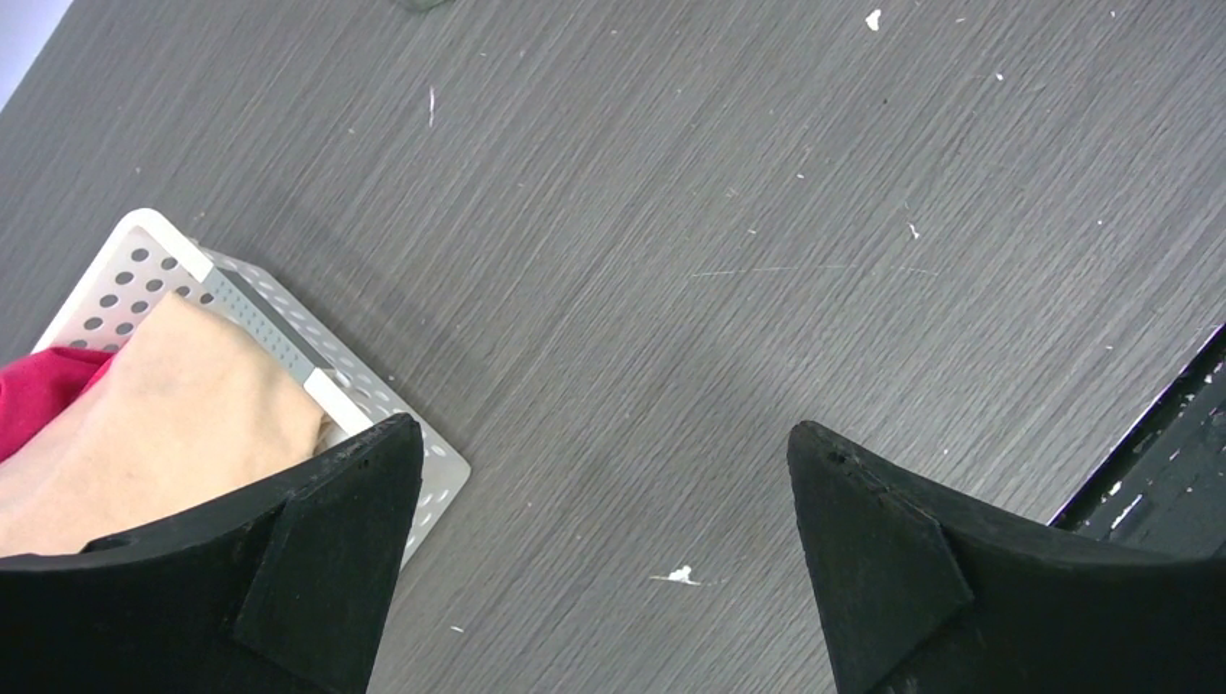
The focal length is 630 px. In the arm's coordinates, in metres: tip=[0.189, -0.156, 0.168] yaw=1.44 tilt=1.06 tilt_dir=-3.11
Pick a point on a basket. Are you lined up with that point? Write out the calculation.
Basket: pixel (151, 260)
Where the gripper would land if lowered vertically: (703, 441)
Error right in the image: about -0.275 m
Error up in the image: about 0.093 m
Image right, in the arm's axes = (cos(yaw), sin(yaw)) = (cos(1.44), sin(1.44)) = (0.130, 0.991)
Image up, in the arm's axes = (-sin(yaw), cos(yaw)) = (-0.991, 0.130)
Move = error right * image right + error up * image up = -0.275 * (0.130, 0.991) + 0.093 * (-0.991, 0.130) = (-0.128, -0.260) m
New position = tip + move = (0.189, -0.156) + (-0.128, -0.260) = (0.061, -0.416) m
Length of the move = sqrt((-0.128)^2 + (-0.260)^2) = 0.290 m
Lined up (within 0.02 m)? 0.290 >= 0.02, so no
